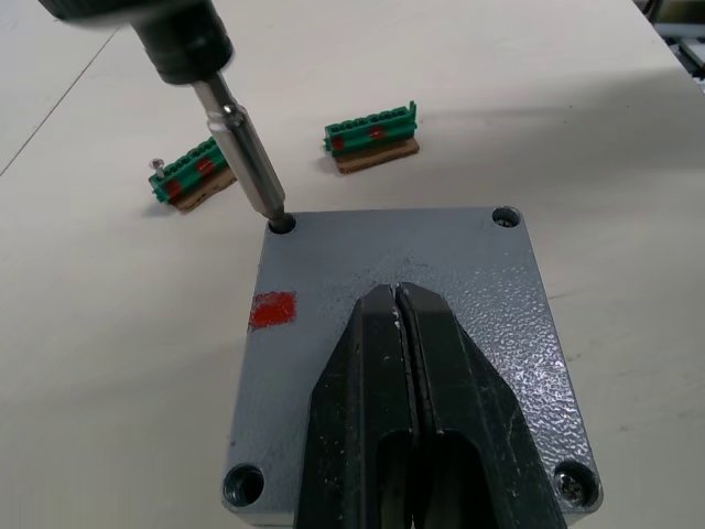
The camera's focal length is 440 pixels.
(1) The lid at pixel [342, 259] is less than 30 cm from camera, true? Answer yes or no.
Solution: Yes.
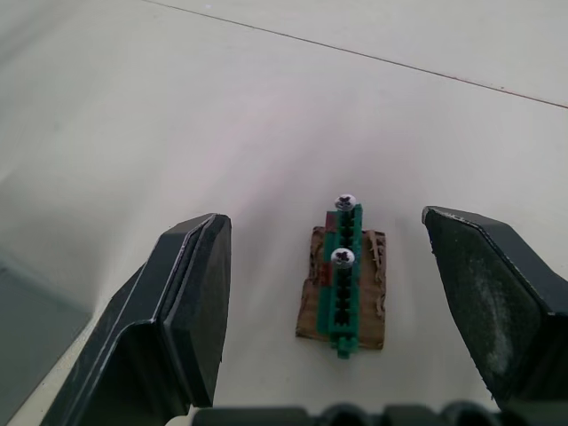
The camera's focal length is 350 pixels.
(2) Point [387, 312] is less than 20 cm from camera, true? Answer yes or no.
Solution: Yes.
